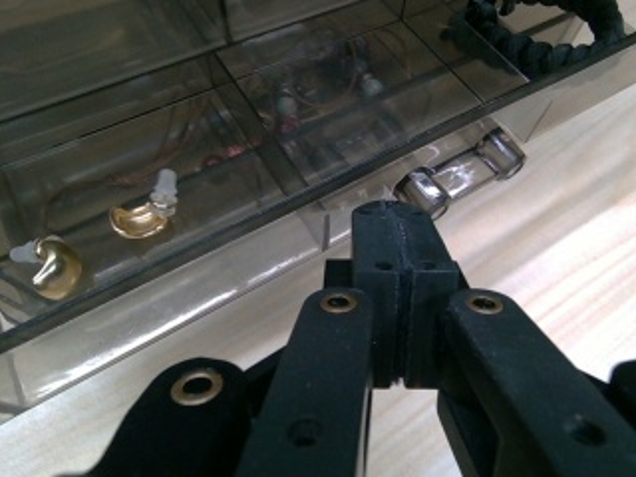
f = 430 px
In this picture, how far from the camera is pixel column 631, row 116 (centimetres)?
about 19 centimetres
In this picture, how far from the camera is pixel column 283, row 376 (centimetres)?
about 6 centimetres
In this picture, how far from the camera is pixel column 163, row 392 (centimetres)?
about 6 centimetres
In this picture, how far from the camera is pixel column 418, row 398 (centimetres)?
about 13 centimetres
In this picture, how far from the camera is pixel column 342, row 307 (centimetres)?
about 8 centimetres
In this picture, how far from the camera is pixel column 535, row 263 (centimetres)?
about 15 centimetres
